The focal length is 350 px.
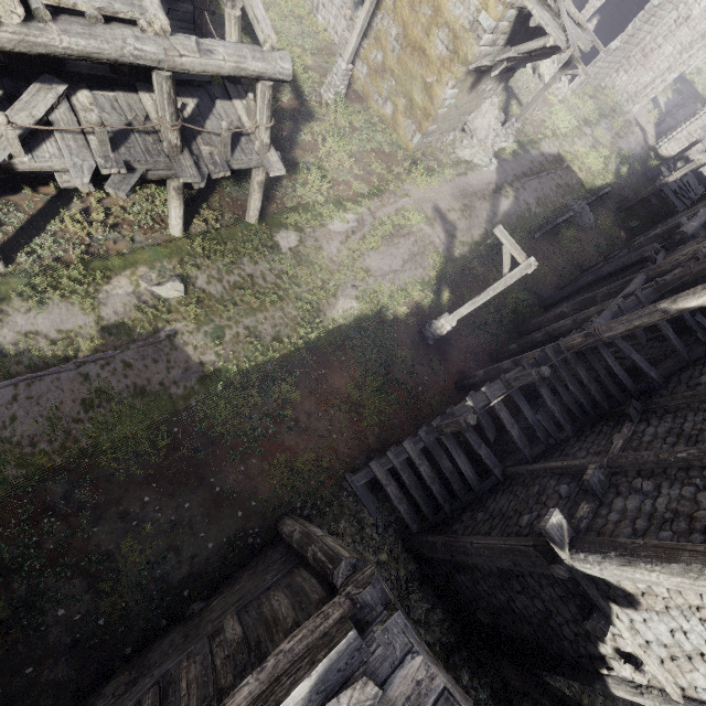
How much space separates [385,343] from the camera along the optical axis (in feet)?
41.4

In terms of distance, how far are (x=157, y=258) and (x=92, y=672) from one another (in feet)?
31.3

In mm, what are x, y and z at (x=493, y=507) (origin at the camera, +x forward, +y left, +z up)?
(8711, -3471, -3825)

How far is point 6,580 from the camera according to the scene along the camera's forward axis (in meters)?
6.77

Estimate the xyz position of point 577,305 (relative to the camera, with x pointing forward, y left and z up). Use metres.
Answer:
(13.30, -8.46, 1.81)

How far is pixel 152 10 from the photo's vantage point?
654 centimetres

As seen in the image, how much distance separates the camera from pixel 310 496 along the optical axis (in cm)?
953

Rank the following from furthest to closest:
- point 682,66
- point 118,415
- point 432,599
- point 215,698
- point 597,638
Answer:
point 682,66, point 432,599, point 118,415, point 597,638, point 215,698

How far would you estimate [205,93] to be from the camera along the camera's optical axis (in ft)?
33.1

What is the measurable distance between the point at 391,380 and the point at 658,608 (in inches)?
321

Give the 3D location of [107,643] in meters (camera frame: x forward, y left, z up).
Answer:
(6.92, 4.81, -5.70)

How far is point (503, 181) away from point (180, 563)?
21716 millimetres

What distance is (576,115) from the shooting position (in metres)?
25.5

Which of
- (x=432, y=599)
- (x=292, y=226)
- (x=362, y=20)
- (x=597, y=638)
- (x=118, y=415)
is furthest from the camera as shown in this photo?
(x=362, y=20)

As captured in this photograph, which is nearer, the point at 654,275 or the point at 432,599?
the point at 432,599

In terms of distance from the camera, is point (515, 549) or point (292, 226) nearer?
point (515, 549)

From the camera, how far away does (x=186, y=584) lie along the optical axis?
778 cm

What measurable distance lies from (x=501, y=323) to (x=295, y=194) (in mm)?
10165

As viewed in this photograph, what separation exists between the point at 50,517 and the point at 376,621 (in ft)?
24.1

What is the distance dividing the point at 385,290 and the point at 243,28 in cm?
1451

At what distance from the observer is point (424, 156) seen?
17.6 metres

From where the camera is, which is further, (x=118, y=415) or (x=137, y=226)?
(x=137, y=226)

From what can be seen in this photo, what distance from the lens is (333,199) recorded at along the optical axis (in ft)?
46.6
